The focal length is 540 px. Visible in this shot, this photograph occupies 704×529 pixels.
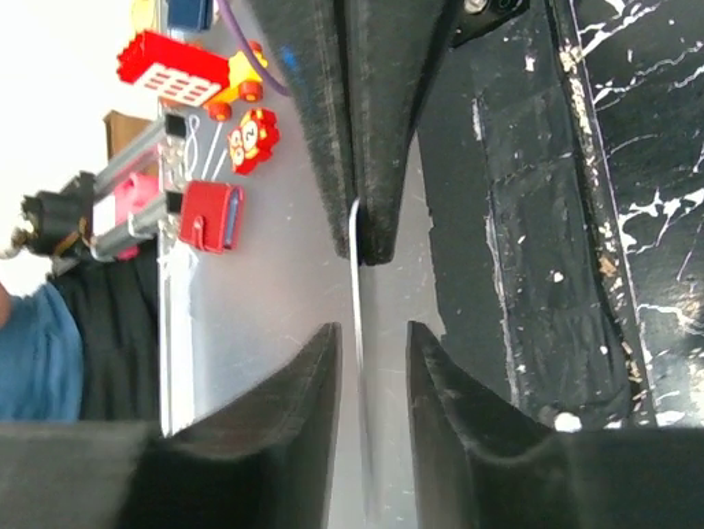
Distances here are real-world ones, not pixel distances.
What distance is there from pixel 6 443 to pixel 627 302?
12.83 inches

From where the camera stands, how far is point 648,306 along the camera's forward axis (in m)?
0.29

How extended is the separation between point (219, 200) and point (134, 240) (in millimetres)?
245

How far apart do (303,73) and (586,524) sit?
3.13 inches

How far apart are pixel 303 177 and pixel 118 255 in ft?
1.55

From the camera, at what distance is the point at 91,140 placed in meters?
2.27

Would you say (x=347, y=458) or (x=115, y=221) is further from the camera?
(x=115, y=221)

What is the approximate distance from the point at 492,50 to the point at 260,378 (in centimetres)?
37.9

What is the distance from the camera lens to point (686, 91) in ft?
0.94

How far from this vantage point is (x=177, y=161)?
28.94 inches

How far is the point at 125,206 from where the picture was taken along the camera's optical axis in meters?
0.83

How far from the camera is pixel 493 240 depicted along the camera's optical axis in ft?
1.21

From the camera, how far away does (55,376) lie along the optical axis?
895mm

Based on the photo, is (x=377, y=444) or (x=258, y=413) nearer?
(x=258, y=413)

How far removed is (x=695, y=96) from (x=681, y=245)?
0.273 feet

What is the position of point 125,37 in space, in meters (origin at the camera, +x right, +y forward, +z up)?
(-1.002, 2.407, 1.003)

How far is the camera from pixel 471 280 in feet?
1.25

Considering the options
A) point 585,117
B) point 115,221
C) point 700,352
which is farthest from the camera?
point 115,221

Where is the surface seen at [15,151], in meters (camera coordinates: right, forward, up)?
(-1.281, 2.093, 0.431)

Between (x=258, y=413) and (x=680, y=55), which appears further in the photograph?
(x=680, y=55)

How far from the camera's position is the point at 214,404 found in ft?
2.03

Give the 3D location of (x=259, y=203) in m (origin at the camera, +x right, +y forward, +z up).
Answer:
(-0.099, 0.587, 0.066)

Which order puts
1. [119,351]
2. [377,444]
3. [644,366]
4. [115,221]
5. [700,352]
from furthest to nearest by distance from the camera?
[119,351] > [115,221] > [377,444] > [644,366] > [700,352]
